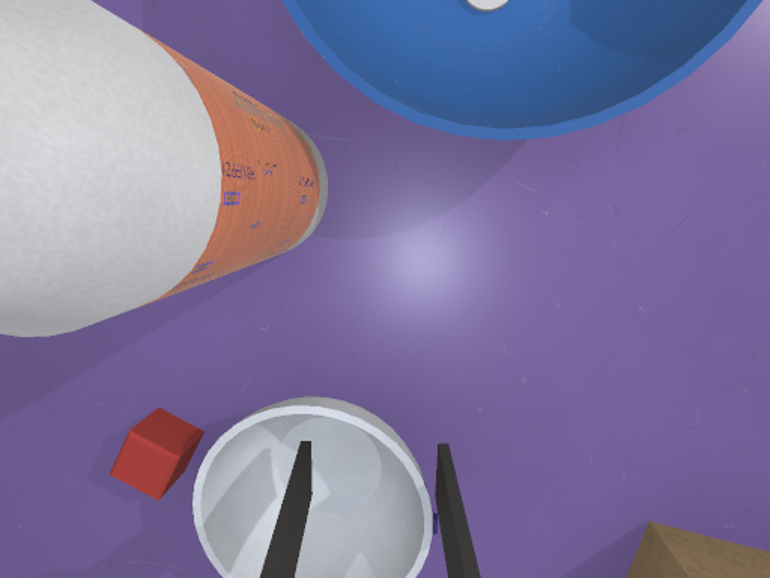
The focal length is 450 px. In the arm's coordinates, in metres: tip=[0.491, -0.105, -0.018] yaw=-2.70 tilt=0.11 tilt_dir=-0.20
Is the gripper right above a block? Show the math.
Block: pixel (157, 453)
Going straight down, the gripper lands at: (378, 445)
Error right in the image: about -0.086 m
Error up in the image: about 0.001 m
Image right, in the arm's axes = (cos(yaw), sin(yaw)) = (cos(-2.70), sin(-2.70)) = (-0.904, -0.427)
Image up, in the arm's axes = (-sin(yaw), cos(yaw)) = (0.427, -0.904)
Move = error right * image right + error up * image up = -0.086 * (-0.904, -0.427) + 0.001 * (0.427, -0.904) = (0.078, 0.036) m
Target = tip + move = (0.491, -0.105) + (0.078, 0.036) = (0.569, -0.069) m
Distance to move = sqrt(0.078^2 + 0.036^2) = 0.086 m
Lined up (within 0.02 m)? 0.086 >= 0.02, so no
